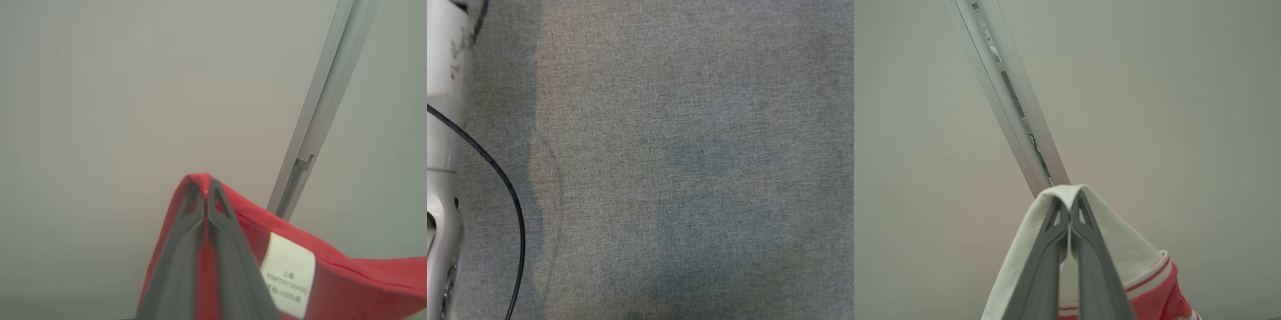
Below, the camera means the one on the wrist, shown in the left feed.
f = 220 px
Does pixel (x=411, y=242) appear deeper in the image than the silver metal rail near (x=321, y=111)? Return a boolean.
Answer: true
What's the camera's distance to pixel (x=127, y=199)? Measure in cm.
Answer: 34.4cm
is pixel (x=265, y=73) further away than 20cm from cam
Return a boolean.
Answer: true
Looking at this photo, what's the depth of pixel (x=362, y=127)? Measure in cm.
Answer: 42.3cm
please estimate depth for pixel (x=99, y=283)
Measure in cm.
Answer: 39.1cm
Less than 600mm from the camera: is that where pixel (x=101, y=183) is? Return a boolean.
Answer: true
